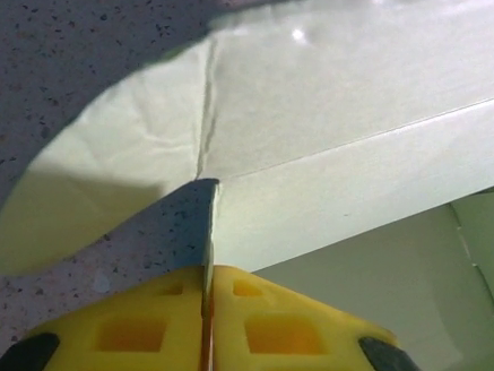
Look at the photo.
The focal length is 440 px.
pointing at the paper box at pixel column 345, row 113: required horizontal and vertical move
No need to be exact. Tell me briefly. Adjust 0.03 meters right and 0.04 meters up.
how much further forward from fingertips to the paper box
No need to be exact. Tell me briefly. 0.01 meters along the approach axis.
